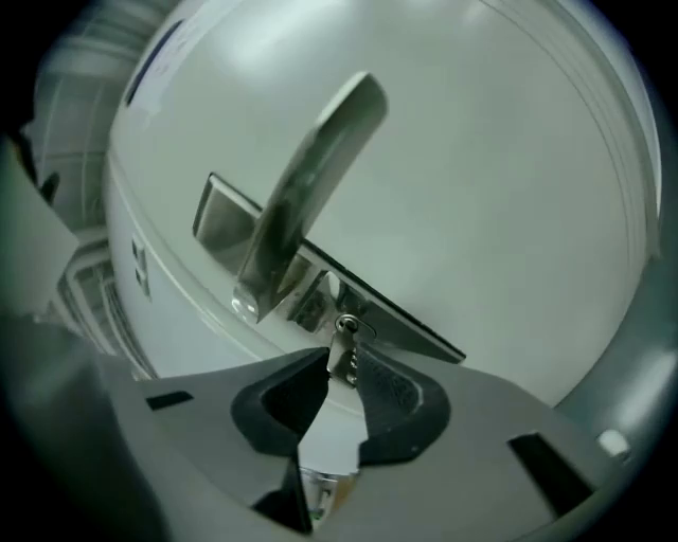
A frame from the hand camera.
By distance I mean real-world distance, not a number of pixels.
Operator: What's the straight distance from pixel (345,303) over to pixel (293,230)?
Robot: That's roughly 0.084 meters.
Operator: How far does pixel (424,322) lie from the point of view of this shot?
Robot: Its depth is about 0.135 meters.
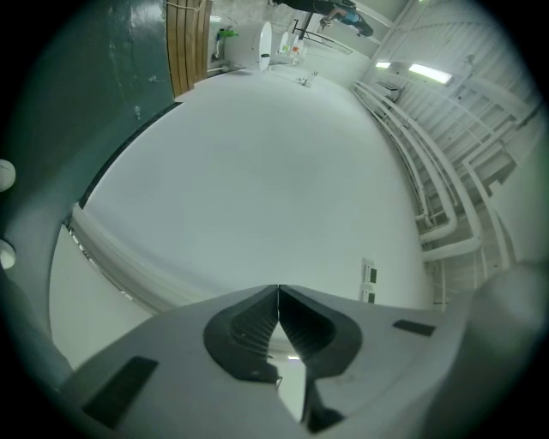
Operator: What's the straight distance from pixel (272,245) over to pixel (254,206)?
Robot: That's roughly 0.167 meters.
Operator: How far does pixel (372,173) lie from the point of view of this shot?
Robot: Its depth is about 0.866 meters.
